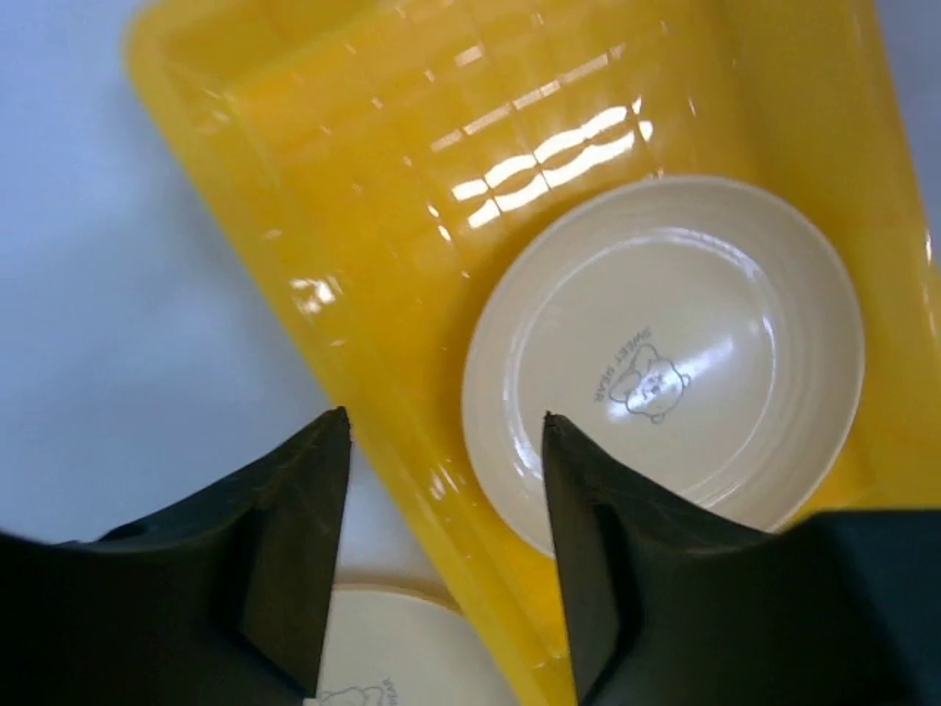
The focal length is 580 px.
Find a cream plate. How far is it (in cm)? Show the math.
Position in the image: (681, 316)
Edge pixels: (463, 382), (862, 337)
Apparent span = √((862 - 463)² + (382 - 337)²) = 402 px
Real span ≈ 19.0 cm
Distance = focal length · real span / apparent span = 580 · 19.0 / 402 = 27.4 cm
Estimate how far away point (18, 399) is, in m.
0.262
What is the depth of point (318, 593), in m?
0.115
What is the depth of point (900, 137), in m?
0.224
